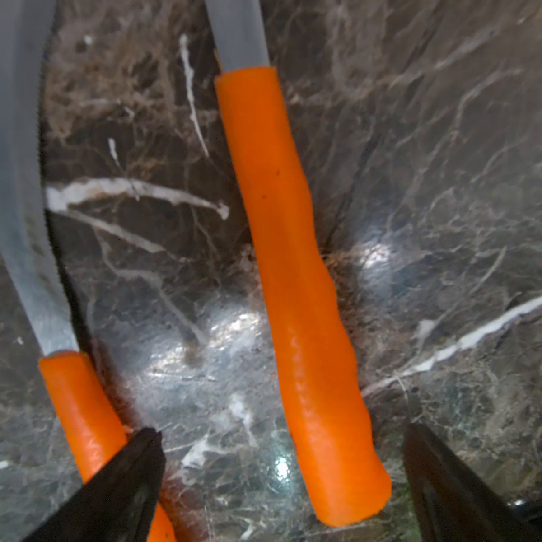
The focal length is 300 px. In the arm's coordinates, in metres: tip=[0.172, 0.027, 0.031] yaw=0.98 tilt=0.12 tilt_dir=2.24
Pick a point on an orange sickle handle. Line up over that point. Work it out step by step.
Orange sickle handle: pixel (346, 478)
Going straight down, the gripper lands at: (284, 422)
Gap right in the image ~ 0.021 m
Gap up in the image ~ -0.019 m
Image right, in the arm's axes = (cos(yaw), sin(yaw)) = (cos(0.98), sin(0.98)) = (0.557, 0.830)
Image up, in the arm's axes = (-sin(yaw), cos(yaw)) = (-0.830, 0.557)
Move = gap right * image right + gap up * image up = 0.021 * (0.557, 0.830) + (-0.019) * (-0.830, 0.557) = (0.027, 0.007) m
New position = tip + move = (0.172, 0.027) + (0.027, 0.007) = (0.199, 0.034) m
Length of the move = sqrt(0.027**2 + 0.007**2) = 0.028 m
Lined up before the move (within 0.02 m)? 0.028 >= 0.02, so no
